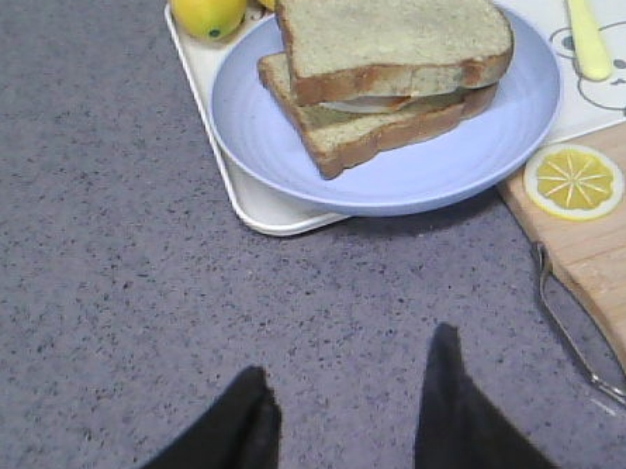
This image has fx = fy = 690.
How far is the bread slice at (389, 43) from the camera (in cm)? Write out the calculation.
Real size: about 13.9 cm
Opposite edges: (285, 51), (513, 34)
Size in pixels = sqrt((513 - 285)^2 + (51 - 34)^2) = 229 px
Distance from the camera = focal length * real size / size in pixels = 690 * 13.9 / 229 = 41.9 cm
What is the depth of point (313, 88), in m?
0.387
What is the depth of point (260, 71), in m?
0.472
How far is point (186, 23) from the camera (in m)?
0.507
